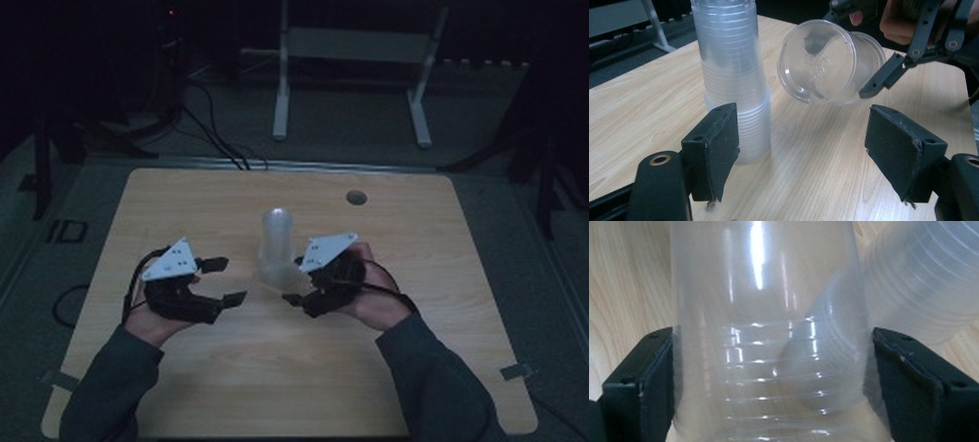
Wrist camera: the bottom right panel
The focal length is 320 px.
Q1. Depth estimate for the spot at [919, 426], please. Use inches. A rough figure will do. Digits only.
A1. 3

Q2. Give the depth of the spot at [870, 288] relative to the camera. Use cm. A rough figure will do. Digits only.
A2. 15

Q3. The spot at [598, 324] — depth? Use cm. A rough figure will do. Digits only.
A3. 22

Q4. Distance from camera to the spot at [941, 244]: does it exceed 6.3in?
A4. no

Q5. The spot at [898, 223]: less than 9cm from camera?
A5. no

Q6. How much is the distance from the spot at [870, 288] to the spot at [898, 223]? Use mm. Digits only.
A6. 30

